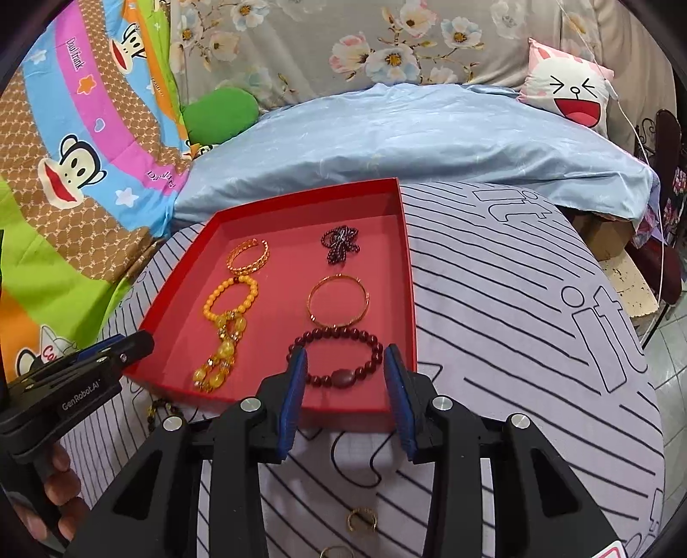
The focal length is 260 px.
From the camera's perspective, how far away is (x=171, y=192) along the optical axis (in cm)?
50.8

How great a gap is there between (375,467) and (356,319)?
0.113 metres

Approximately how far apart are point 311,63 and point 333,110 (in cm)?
34.6

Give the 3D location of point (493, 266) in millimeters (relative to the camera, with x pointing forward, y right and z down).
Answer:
(218, 136, -21)

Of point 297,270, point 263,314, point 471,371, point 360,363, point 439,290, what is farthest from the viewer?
point 297,270

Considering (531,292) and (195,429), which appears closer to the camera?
(195,429)

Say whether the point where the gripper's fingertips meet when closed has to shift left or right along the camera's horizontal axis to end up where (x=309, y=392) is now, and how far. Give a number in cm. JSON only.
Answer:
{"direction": "left", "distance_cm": 2.6}

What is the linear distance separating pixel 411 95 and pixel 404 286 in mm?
893

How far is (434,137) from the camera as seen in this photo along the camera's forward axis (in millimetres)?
407

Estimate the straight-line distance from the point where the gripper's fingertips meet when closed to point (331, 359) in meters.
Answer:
0.067

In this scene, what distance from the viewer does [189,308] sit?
10.45 inches

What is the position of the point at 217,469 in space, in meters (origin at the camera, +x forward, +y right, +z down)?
(0.050, -0.032, 0.045)

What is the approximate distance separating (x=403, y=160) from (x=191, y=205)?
0.431 meters

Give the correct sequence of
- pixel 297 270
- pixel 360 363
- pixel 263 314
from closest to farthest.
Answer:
pixel 360 363
pixel 263 314
pixel 297 270

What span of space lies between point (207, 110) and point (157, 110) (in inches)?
11.79

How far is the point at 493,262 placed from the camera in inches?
8.65

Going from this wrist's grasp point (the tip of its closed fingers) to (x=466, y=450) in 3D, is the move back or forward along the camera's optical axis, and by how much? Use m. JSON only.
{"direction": "back", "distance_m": 0.073}

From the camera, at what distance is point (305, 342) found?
0.681ft

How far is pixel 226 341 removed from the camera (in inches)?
8.19

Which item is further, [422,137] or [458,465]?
[422,137]

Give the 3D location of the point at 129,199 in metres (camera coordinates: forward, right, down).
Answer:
(0.435, -0.494, -0.204)

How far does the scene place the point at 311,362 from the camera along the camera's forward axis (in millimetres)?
194

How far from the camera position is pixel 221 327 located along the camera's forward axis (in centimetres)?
22.3

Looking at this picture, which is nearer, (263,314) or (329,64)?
(263,314)

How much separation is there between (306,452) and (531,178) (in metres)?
0.513

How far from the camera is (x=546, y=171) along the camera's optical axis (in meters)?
0.341

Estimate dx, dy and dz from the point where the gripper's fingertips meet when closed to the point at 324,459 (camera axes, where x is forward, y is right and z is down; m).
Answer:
(0.015, -0.014, 0.072)
